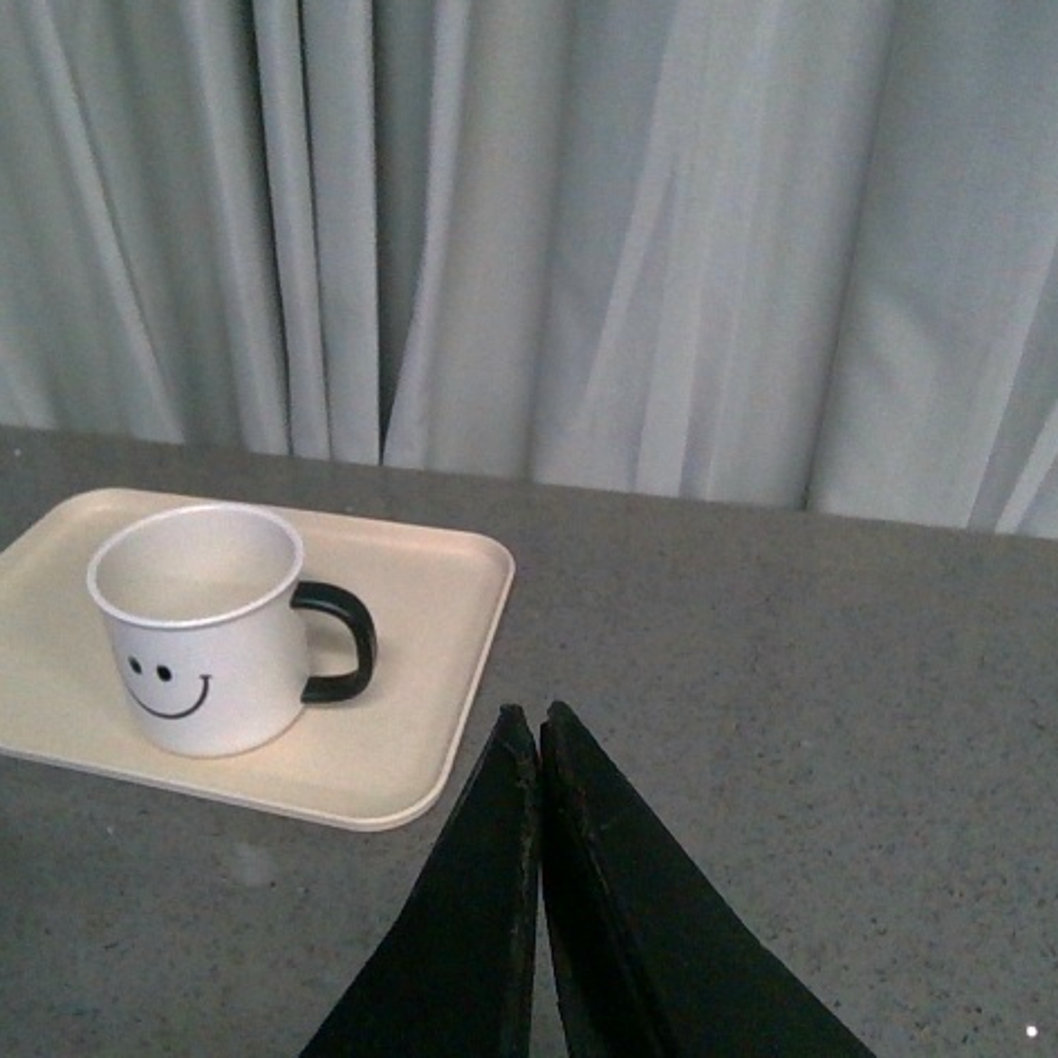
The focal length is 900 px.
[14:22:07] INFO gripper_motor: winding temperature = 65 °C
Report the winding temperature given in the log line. The winding temperature is 65 °C.
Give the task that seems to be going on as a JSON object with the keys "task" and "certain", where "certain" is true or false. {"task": "moving a white mug onto or off a beige tray", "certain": false}
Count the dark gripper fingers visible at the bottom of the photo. There are two dark gripper fingers.
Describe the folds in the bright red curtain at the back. The curtain at the back is pale grey rather than bright red, and its folds hang roughly vertically.
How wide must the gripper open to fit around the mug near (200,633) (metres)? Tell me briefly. Maybe 0.10 m.
